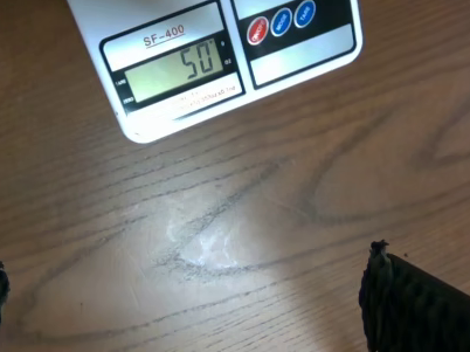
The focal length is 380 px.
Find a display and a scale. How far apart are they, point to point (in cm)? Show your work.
Display: at (185, 66), depth ≈ 20.7 cm
Scale: at (208, 35), depth ≈ 20.4 cm
Offset across the image ≈ 2.0 cm
Depth offset = 20.7 - 20.4 = 0.3 cm
Straight-line distance = √(offset across the image² + depth offset²) = √(2.0² + 0.3²) = 2.0 cm
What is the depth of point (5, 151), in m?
0.219
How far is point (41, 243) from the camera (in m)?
0.234
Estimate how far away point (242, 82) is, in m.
0.217
